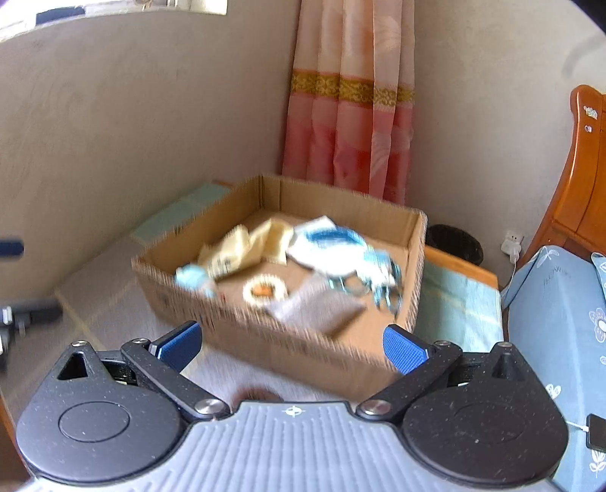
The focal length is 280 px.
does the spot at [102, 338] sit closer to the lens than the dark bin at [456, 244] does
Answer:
yes
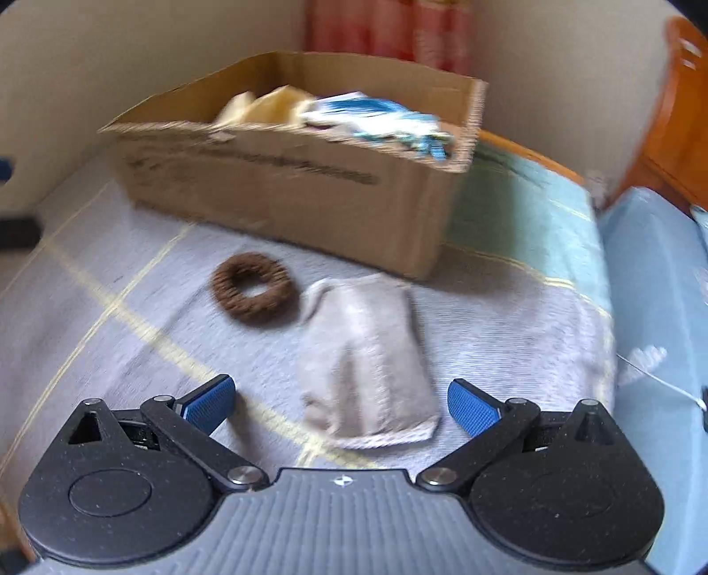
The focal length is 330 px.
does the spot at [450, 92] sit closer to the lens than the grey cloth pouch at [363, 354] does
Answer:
no
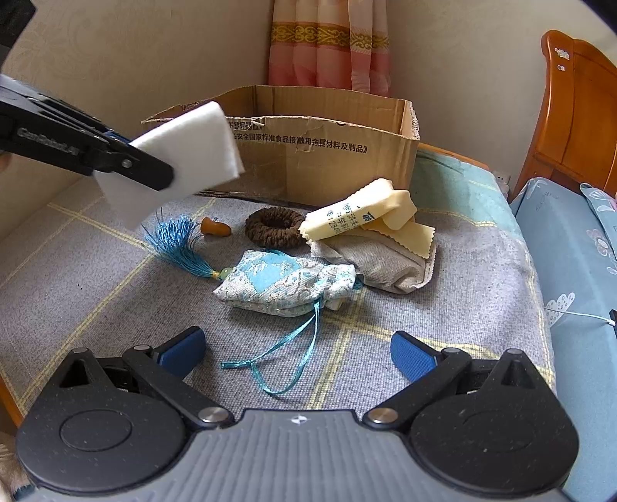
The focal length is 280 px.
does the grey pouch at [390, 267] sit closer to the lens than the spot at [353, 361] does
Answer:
no
